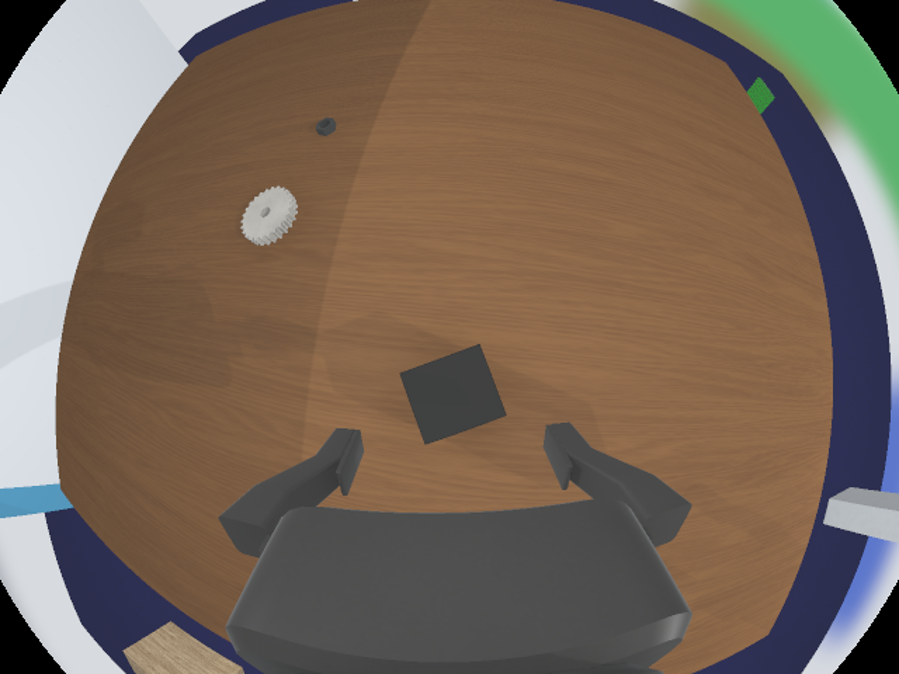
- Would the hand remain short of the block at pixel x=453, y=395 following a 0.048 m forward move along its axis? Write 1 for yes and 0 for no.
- 0
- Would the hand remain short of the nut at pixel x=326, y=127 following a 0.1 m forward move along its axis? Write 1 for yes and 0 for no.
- 1
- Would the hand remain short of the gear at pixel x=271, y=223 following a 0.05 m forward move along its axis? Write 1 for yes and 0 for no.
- 1
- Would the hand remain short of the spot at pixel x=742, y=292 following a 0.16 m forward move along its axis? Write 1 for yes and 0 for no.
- 0
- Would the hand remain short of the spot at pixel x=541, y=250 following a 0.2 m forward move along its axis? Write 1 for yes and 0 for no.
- 0
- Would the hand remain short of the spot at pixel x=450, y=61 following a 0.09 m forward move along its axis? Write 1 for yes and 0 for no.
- 1
